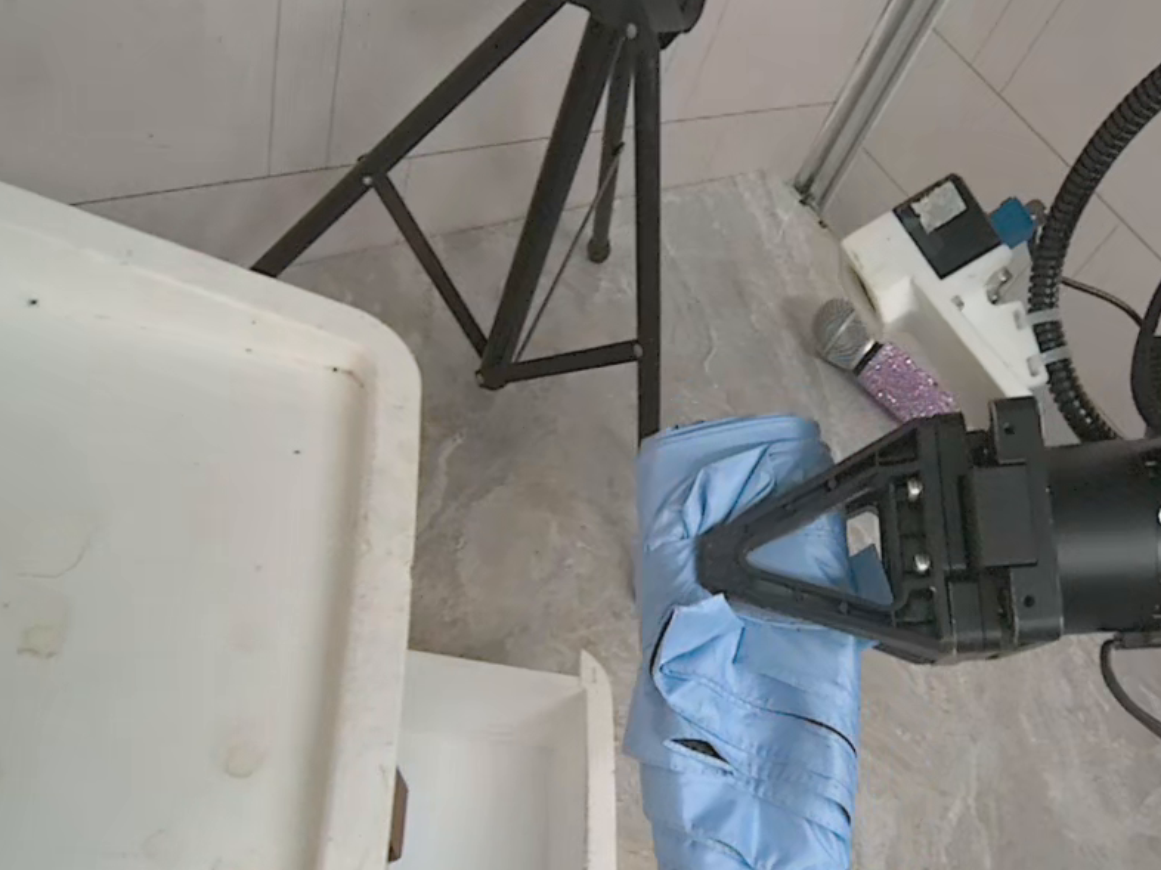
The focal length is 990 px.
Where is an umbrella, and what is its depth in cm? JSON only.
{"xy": [752, 699], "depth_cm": 31.2}
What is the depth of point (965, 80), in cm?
86.3
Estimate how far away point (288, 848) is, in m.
0.238
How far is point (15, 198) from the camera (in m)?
0.291
